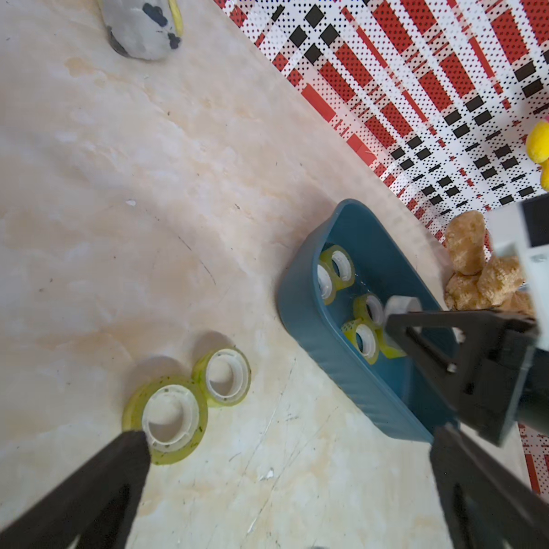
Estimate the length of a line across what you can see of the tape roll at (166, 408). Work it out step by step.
Physical size: about 4.9 cm
Edge pixels: (142, 387), (195, 447)
Size in the image = sqrt((195 - 142)^2 + (447 - 387)^2) = 80 px
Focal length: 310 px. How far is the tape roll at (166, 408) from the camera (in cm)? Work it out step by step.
Depth = focal length * physical size / size in the image = 310 * 4.9 / 80 = 19.0 cm
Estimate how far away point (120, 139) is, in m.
0.24
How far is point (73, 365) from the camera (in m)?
0.18
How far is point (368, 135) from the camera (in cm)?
56.3
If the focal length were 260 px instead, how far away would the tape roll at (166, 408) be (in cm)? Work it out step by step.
Depth = focal length * physical size / size in the image = 260 * 4.9 / 80 = 15.9 cm
